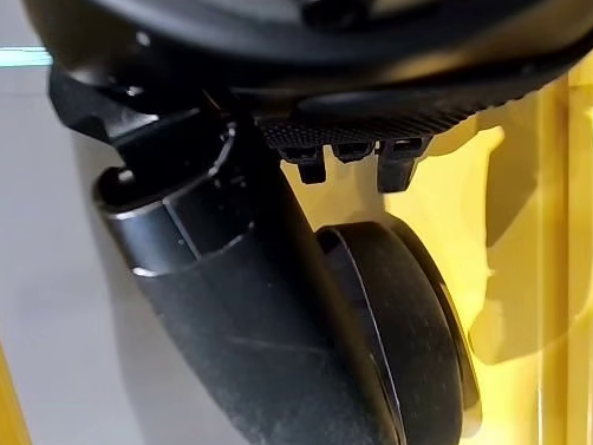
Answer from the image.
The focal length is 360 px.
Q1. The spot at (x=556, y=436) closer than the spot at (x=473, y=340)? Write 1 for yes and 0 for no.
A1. 1

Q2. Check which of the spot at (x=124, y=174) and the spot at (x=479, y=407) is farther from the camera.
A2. The spot at (x=479, y=407) is further away.

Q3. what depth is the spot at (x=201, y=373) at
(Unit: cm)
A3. Approximately 6.4 centimetres.

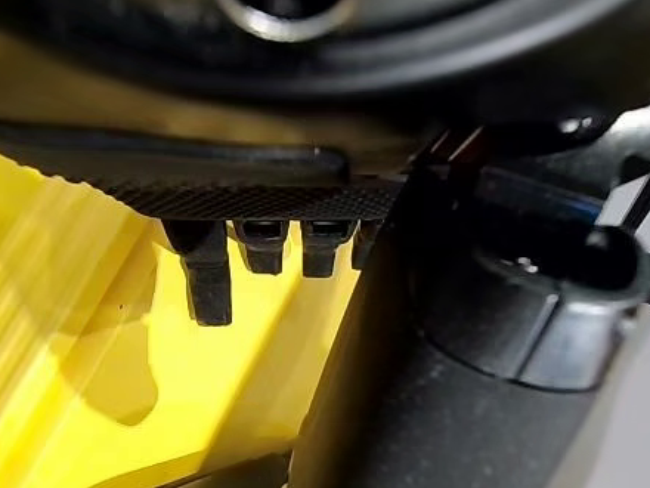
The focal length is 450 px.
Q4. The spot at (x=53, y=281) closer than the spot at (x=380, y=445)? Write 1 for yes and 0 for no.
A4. 0

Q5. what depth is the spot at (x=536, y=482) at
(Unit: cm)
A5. Approximately 5.8 centimetres.

